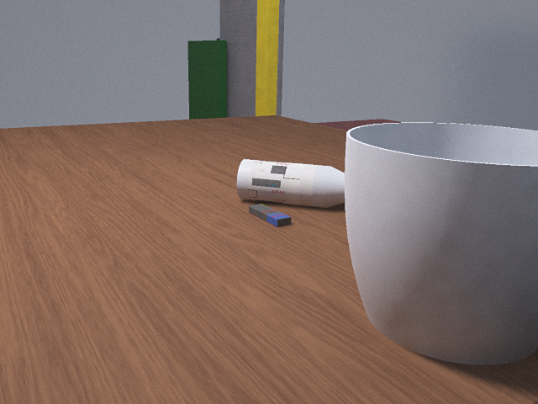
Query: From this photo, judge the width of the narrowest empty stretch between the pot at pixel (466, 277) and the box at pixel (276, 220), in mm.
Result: 154
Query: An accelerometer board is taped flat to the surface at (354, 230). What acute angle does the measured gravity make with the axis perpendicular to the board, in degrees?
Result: 81
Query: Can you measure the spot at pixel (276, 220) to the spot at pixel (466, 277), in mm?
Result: 287
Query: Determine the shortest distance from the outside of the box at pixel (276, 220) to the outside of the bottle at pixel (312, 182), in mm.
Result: 20
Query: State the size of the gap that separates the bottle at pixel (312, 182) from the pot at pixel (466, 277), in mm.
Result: 169
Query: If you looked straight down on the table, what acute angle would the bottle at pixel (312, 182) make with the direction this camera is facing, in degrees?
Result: 75
